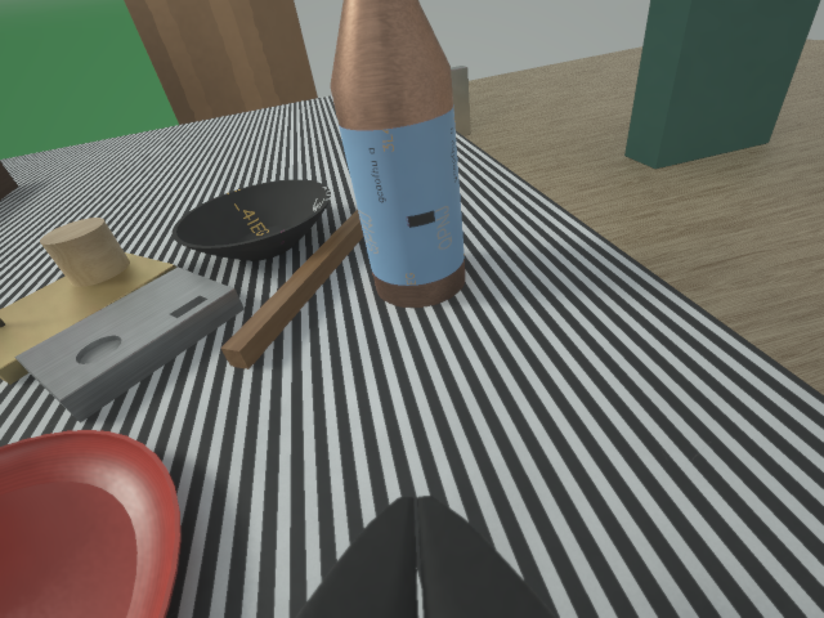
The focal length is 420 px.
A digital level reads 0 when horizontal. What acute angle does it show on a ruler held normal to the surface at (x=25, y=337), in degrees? 90°.
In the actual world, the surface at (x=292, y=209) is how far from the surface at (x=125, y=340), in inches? 6.3 inches.
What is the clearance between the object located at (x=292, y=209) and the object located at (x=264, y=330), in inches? 0.6 inches.
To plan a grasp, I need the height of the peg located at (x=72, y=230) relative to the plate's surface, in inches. 1.3 inches.
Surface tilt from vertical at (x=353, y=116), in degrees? 0°.
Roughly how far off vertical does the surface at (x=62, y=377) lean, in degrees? 90°.
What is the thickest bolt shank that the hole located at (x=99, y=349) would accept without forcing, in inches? 0.8 inches.
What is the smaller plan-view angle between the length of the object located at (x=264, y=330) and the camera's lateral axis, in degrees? 71°.
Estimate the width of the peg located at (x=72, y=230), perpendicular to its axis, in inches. 1.5 inches.
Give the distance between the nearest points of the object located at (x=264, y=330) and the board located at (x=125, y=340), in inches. 1.0 inches.
